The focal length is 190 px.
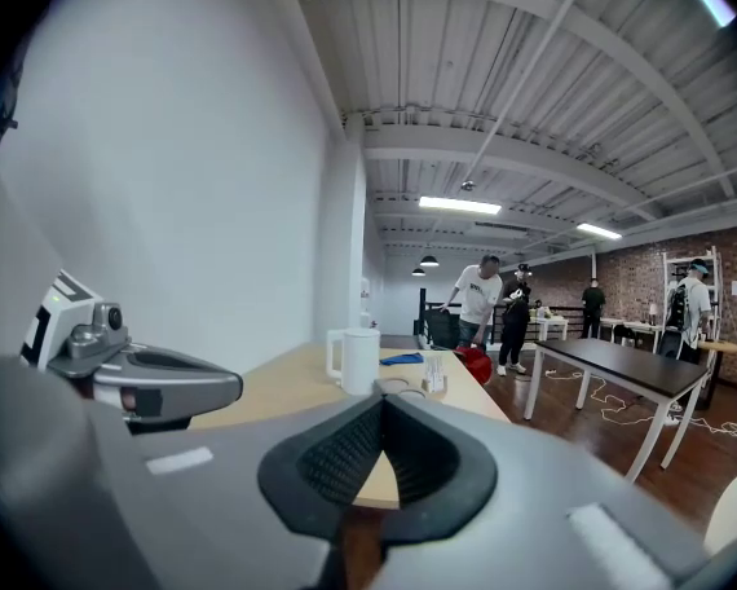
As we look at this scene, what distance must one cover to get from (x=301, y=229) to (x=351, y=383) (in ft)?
3.382

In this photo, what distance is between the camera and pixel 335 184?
160.0 centimetres

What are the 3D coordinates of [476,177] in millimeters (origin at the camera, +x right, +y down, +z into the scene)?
(1651, -1850, 2515)

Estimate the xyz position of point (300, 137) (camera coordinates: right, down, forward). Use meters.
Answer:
(-0.449, -1.004, 1.032)

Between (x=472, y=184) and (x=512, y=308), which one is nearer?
(x=472, y=184)

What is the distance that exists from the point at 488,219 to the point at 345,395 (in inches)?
163.62

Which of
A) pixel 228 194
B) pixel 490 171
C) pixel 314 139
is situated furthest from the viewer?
pixel 490 171

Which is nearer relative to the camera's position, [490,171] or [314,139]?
[314,139]

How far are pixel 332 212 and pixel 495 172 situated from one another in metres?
2.533

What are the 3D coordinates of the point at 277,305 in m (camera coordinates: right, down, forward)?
(-0.495, 0.058, 1.012)

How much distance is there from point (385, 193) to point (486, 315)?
276.5cm

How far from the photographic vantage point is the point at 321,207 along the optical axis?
153.1 cm

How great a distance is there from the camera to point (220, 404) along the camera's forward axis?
0.110 meters

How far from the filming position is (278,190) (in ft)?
3.052

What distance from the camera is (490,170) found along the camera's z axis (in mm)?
2245

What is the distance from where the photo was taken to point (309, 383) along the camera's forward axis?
28.22 inches

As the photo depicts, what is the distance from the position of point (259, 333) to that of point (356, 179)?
1.477 meters

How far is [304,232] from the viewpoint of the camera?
4.212ft

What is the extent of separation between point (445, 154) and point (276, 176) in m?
1.774

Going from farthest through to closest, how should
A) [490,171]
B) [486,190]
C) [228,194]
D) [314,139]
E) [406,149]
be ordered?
[486,190] > [490,171] > [406,149] > [314,139] > [228,194]

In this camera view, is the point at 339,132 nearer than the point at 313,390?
No

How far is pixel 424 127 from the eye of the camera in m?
1.695

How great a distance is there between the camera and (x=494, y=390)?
193.7cm
